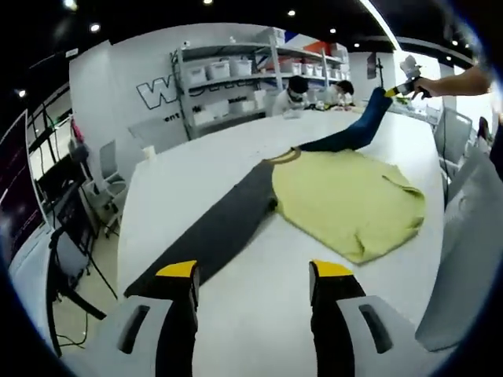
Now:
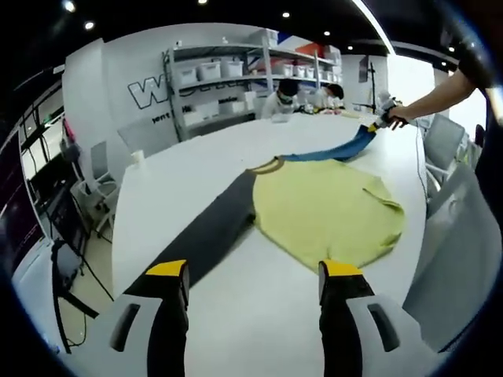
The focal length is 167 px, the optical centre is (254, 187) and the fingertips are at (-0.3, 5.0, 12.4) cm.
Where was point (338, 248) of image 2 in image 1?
[365, 233]
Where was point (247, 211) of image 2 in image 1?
[269, 198]
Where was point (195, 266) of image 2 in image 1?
[212, 258]
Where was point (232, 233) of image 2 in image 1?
[252, 221]
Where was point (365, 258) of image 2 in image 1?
[392, 242]
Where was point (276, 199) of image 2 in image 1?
[296, 187]
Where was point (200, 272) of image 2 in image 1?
[219, 264]
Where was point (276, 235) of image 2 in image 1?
[300, 221]
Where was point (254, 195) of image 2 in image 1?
[273, 184]
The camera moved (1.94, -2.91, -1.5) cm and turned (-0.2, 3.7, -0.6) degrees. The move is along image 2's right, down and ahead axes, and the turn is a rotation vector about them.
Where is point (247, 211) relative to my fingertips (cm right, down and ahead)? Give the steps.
Same point in image 1: (269, 198)
Lens distortion: small
Corrected for the turn = (269, 198) rotated by (0.2, -3.7, 0.6) degrees = (258, 197)
Shift in y = 197 − 211 = -14 px
Pixels from centre = 197 − 187 = 10 px
Depth = (focal length × move down − pixels from centre × move ahead) ÷ shift = (167 × (-2.91) − 10 × (-1.5)) ÷ (-14) = (-485.97 − (-15)) ÷ (-14) = -470.97 ÷ (-14) = 33.6 cm
Right of the camera = (x − centre x) × depth ÷ focal length = (247 − 254) × 33.6 ÷ 167 = -1.4 cm
Down from the camera = (y − centre y) × depth ÷ focal length = (211 − 187) × 33.6 ÷ 167 = 4.8 cm
From the fingertips = (right, down, depth) − fingertips = (-1.4, 4.8, 33.6) − (-0.3, 5.0, 12.4) = (-1.1, -0.2, 21.2) cm
Between the fingers? no
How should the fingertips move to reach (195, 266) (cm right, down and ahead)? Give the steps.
Same point in image 1: (212, 258)
Lens distortion: too large to triangulate
Depth ≈ 24.4 cm
Right of the camera ≈ -9.9 cm
Down from the camera ≈ 13.1 cm
From the fingertips = (right, down, depth) − fingertips = (-9.9, 13.1, 24.4) − (-0.3, 5.0, 12.4) = (-9.6, 8.1, 12.0) cm
Between the fingers? no
